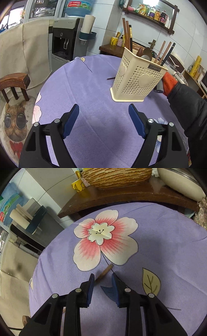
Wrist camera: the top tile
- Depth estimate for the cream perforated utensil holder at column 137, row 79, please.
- approximately 7.5 inches
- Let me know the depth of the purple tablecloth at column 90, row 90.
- approximately 10.0 inches
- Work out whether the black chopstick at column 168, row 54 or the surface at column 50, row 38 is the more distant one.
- the surface at column 50, row 38
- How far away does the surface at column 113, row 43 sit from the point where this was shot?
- approximately 36.1 inches
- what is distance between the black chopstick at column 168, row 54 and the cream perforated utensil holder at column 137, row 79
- approximately 6.1 inches
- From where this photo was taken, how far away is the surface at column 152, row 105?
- approximately 10.6 inches
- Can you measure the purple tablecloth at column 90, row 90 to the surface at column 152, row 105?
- approximately 9.9 inches
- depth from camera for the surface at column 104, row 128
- approximately 6.8 inches
